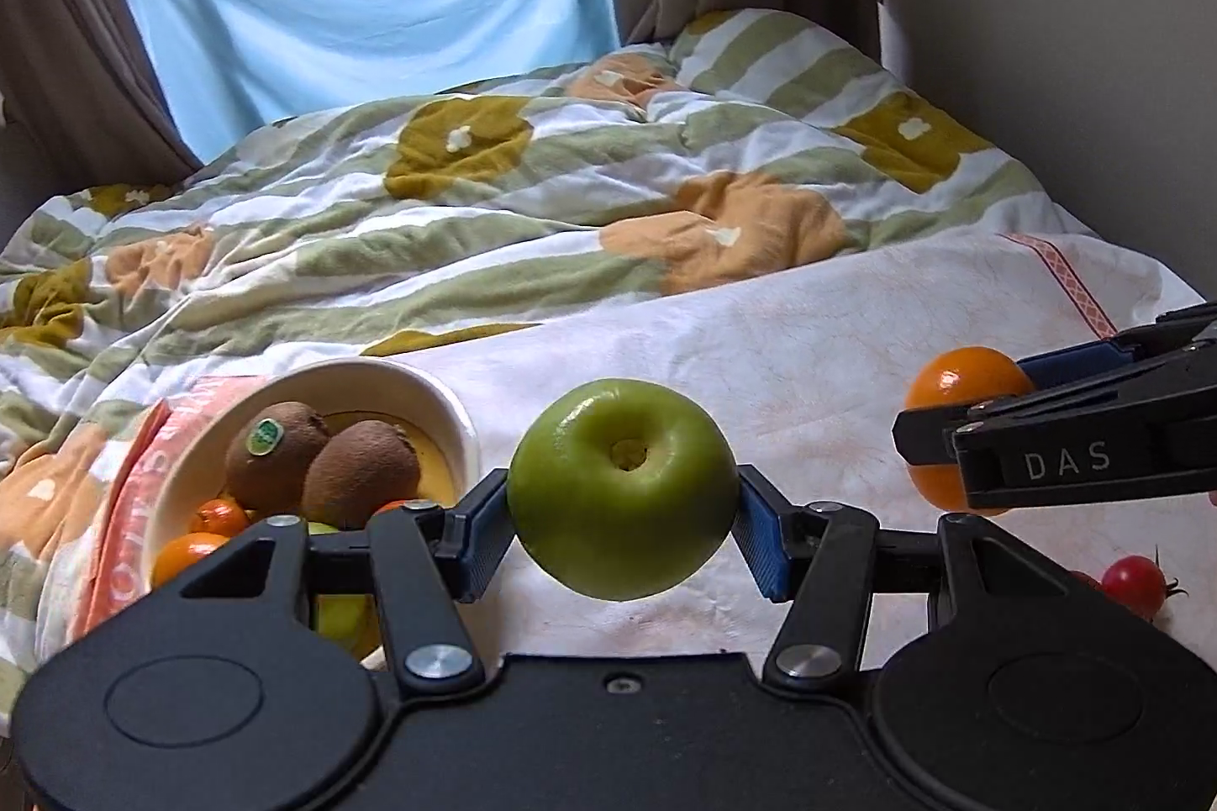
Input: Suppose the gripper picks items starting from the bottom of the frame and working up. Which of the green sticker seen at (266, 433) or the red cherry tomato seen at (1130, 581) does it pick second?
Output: the green sticker
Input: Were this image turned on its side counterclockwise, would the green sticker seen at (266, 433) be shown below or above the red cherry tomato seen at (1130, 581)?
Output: below
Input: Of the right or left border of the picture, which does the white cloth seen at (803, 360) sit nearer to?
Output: right
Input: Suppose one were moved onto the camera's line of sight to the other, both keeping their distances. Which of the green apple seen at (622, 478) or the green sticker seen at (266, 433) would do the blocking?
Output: the green apple
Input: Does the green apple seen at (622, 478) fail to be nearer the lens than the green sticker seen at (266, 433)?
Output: no
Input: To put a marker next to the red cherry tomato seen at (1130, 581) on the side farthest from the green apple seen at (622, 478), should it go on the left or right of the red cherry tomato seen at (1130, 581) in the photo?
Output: right
